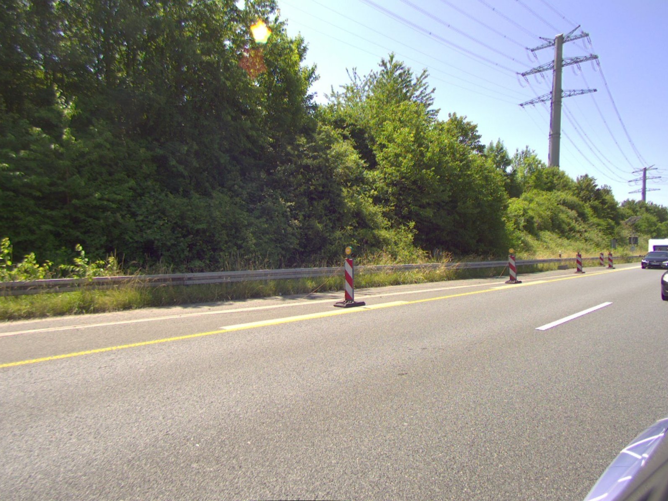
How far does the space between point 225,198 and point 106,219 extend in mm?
3956

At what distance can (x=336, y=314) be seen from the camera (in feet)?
30.2

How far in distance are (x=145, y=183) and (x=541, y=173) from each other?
57.5 meters

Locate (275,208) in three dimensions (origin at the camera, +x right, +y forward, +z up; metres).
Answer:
(-2.40, 16.73, 1.63)

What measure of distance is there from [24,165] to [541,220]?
48314mm

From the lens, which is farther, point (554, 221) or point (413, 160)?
point (554, 221)

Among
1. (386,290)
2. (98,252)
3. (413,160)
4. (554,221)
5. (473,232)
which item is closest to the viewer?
(98,252)

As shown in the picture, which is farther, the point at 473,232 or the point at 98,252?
the point at 473,232

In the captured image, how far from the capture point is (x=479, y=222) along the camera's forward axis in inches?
1107

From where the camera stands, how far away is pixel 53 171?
12370mm

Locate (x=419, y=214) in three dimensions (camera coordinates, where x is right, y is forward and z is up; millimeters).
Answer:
(5142, 25663, 2109)

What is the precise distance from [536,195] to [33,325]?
2156 inches

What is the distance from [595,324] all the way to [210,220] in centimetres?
1106

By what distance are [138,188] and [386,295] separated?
954 centimetres

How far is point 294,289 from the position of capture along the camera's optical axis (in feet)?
44.2

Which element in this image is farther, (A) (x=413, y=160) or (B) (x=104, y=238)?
(A) (x=413, y=160)

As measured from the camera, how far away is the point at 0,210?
10.9 m

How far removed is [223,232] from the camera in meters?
14.2

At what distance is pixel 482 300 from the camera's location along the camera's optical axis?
12.2 meters

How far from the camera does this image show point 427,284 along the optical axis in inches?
664

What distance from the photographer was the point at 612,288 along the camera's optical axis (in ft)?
53.4

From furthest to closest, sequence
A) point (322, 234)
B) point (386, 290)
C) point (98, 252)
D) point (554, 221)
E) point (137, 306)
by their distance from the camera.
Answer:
point (554, 221), point (322, 234), point (386, 290), point (98, 252), point (137, 306)

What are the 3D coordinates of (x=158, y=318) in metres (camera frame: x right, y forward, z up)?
(-3.63, 8.34, -1.36)
